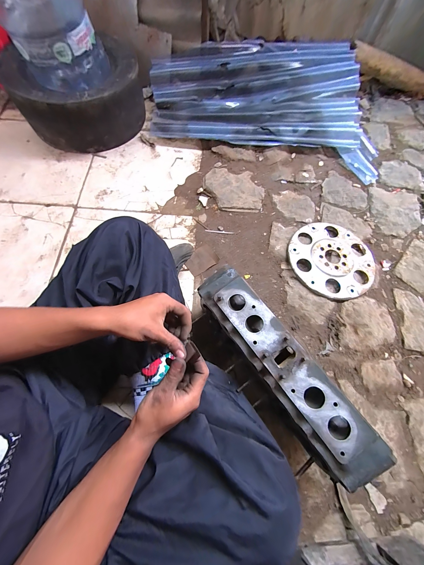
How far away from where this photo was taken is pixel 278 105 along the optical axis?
859mm

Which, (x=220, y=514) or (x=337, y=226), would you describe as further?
(x=337, y=226)

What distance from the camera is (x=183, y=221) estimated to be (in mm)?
733

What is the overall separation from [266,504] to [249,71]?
126.9 centimetres

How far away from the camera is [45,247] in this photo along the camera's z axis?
25.69 inches

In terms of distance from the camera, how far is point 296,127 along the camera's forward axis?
2.776ft

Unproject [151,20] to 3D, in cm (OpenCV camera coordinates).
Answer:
(-22.6, -98.4, 81.6)

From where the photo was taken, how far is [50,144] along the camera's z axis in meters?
0.801

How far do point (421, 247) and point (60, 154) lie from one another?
4.284ft

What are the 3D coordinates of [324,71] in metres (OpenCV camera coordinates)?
(0.420, -0.787, 0.811)

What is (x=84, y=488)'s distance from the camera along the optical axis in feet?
0.932

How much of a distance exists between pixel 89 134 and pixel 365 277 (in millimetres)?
1021

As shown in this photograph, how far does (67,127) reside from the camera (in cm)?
71.7

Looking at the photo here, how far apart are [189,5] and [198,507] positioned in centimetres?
137.8

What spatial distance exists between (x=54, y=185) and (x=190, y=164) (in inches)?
18.82

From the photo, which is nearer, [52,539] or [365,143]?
[52,539]

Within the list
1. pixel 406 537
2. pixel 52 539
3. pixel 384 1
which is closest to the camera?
pixel 52 539

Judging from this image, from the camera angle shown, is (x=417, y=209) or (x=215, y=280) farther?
(x=417, y=209)

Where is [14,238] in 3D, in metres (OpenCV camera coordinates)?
(-0.596, -0.134, 0.657)

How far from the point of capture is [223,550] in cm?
25.7

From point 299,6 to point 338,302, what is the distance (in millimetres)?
1136

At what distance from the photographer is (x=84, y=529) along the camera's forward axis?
0.839 ft

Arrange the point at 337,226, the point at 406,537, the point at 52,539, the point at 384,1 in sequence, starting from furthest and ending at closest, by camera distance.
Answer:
the point at 384,1 > the point at 337,226 > the point at 406,537 > the point at 52,539
